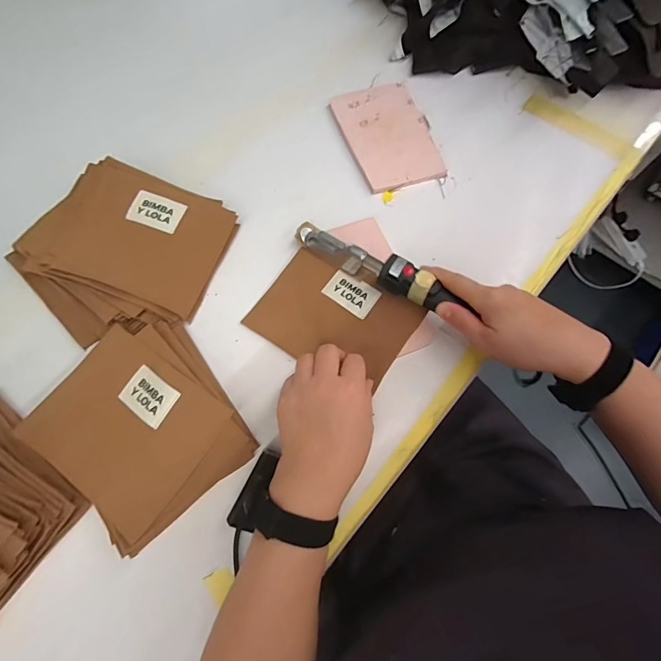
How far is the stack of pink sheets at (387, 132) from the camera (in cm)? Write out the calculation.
Edge pixels: (367, 88), (413, 185)
Real span ~ 14.8 cm
Apparent span = sqrt((413 - 367)**2 + (185 - 88)**2) = 107 px
Focal length ~ 380 px
Distance from the camera = focal length * real span / apparent span = 380 * 14.8 / 107 = 52.6 cm
